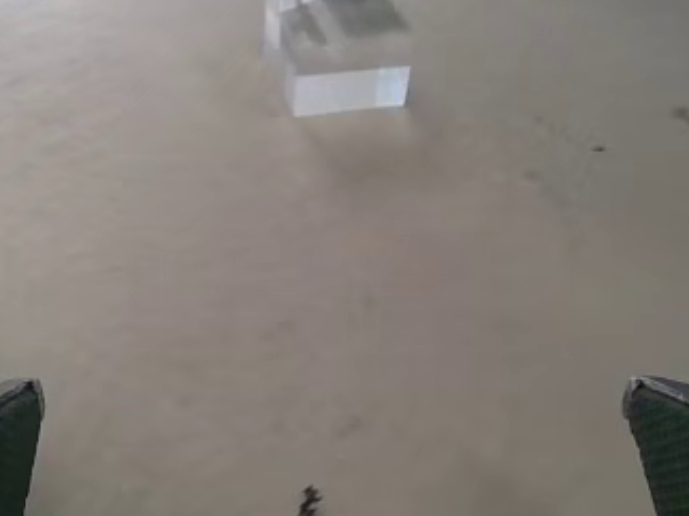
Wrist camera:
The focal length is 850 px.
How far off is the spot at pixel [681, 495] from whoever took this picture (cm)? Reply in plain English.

Approximately 9.1 centimetres.

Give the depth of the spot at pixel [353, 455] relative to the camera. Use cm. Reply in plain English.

The depth is 13.8 centimetres.

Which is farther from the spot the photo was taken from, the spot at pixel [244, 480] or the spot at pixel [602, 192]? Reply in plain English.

The spot at pixel [602, 192], it's more distant.

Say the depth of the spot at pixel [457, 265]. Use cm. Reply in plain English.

Estimated at 17.7 centimetres.

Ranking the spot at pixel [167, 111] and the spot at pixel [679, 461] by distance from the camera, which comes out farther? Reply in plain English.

That's the spot at pixel [167, 111].

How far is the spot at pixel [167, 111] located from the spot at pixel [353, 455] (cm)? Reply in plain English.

They're about 11.4 centimetres apart.

